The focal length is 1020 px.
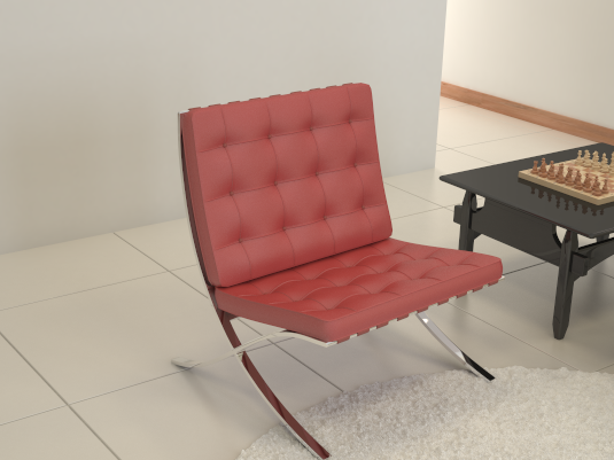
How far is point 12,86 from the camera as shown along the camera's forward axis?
3.73 metres

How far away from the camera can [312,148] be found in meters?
3.06

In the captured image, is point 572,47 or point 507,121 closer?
point 572,47

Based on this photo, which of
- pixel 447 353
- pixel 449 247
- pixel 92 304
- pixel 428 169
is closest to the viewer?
pixel 447 353

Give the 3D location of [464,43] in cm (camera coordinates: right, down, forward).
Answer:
(101, -120, 645)

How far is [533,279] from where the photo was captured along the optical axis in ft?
12.6

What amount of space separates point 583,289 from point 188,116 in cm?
174

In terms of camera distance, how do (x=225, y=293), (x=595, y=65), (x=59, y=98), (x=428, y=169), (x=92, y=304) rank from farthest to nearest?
(x=595, y=65)
(x=428, y=169)
(x=59, y=98)
(x=92, y=304)
(x=225, y=293)

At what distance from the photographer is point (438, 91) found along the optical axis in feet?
16.4

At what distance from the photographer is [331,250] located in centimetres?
310

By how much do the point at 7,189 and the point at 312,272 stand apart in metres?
1.44

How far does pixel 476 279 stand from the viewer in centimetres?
287

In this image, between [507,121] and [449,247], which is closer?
[449,247]

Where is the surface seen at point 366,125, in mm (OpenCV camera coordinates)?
(190, -332, 3217)

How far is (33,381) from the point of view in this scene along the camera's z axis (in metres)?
3.01

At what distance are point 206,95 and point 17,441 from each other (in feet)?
6.26

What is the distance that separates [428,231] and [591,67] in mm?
1981

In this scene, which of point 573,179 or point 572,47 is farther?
point 572,47

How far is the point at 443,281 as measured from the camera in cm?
279

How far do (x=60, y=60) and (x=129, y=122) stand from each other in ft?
1.27

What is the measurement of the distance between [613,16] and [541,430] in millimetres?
3331

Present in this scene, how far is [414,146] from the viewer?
5028 millimetres

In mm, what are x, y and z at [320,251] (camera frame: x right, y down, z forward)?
(42, 65, 3073)
